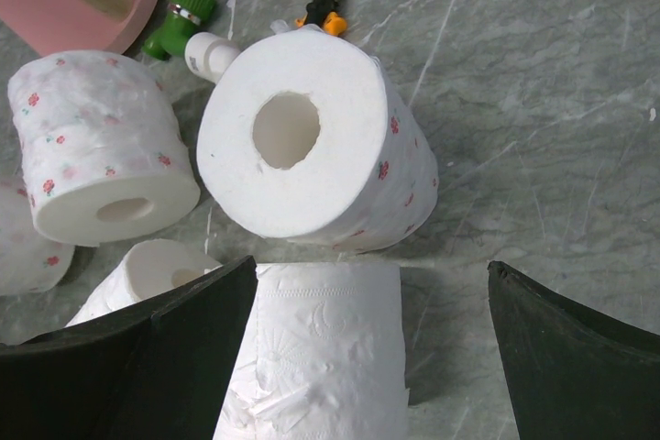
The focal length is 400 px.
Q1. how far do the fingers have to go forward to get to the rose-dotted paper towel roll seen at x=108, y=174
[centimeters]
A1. 11 centimeters.

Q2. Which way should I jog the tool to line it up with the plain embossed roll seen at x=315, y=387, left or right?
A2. Left.

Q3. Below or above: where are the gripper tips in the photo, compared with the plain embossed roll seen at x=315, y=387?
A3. Above.

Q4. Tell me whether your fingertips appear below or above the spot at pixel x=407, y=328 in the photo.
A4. Above.

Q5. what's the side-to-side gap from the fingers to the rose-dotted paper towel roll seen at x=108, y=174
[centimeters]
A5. Left by 18 centimeters.

